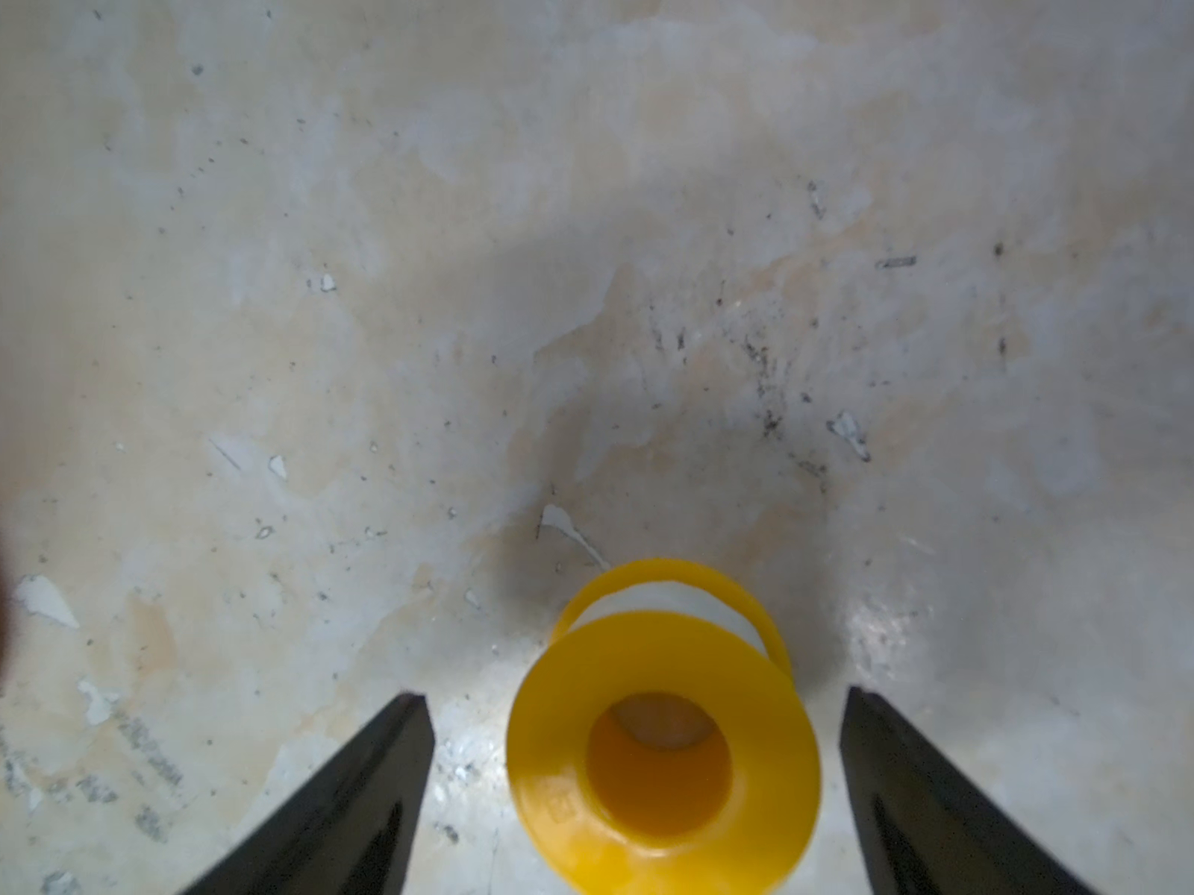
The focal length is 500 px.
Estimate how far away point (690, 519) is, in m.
0.112
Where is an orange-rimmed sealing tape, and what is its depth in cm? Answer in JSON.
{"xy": [696, 818], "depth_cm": 9.6}
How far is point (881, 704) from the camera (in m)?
0.090
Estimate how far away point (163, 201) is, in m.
0.121
